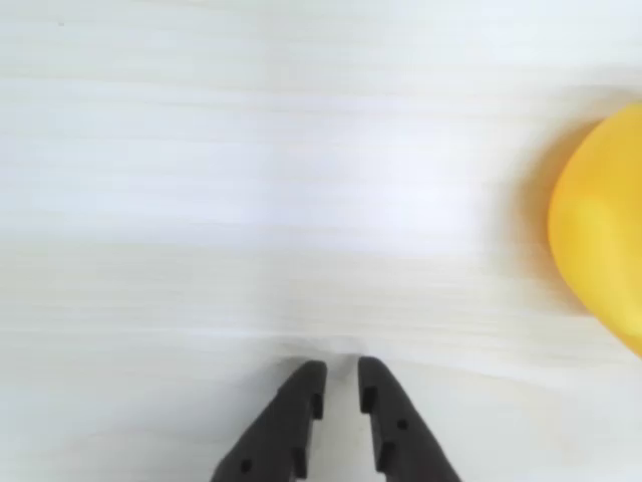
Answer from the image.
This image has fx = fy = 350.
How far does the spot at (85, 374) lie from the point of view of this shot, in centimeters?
13.7 cm
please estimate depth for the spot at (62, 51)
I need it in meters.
0.132 m
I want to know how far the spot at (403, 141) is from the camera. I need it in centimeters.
13.2 cm
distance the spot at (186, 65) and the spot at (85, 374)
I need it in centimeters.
12.5 cm
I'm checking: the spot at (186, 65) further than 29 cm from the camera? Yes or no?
no
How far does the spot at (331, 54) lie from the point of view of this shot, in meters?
0.131 m
